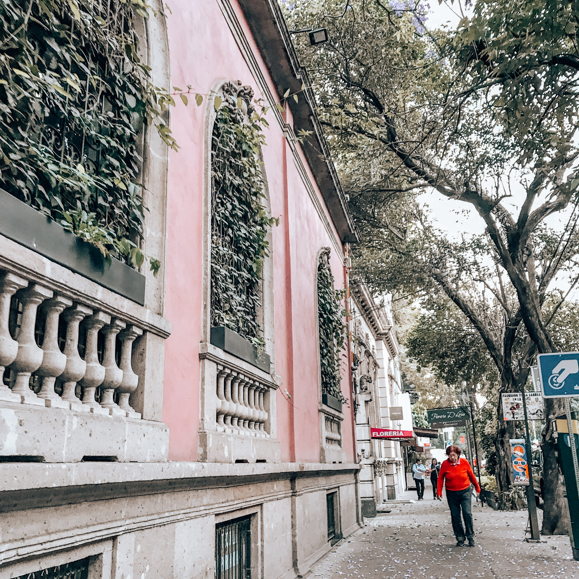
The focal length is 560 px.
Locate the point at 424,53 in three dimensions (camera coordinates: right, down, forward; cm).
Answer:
(283, -496, 1167)

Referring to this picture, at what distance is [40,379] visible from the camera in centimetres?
309

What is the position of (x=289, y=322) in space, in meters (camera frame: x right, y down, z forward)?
(0.00, 0.51, 8.54)

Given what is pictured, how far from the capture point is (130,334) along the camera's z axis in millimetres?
3830

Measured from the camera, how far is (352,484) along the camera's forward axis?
1291cm

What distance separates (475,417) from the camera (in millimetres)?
30578

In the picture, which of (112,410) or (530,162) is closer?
(112,410)

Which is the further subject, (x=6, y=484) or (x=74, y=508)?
(x=74, y=508)

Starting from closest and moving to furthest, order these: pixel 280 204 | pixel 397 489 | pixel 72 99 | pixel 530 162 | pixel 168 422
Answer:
pixel 72 99 < pixel 168 422 < pixel 530 162 < pixel 280 204 < pixel 397 489

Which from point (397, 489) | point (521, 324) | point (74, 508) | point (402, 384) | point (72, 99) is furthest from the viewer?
point (402, 384)

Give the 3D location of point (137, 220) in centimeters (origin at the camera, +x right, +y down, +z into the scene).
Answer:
(-111, -50, 405)

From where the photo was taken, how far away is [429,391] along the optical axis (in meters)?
44.7

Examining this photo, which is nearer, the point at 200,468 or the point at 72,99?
the point at 72,99

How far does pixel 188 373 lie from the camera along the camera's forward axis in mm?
4770

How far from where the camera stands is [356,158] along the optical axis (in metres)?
13.2

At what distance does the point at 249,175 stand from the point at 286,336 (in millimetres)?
2677

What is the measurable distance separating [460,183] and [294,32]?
5095 millimetres

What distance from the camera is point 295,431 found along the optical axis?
26.4 feet

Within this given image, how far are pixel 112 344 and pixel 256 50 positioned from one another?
592 centimetres

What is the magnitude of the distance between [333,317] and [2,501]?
987 centimetres

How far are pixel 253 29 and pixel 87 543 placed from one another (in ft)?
23.2

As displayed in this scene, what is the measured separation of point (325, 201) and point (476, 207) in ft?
11.5

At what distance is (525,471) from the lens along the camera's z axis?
34.8 ft
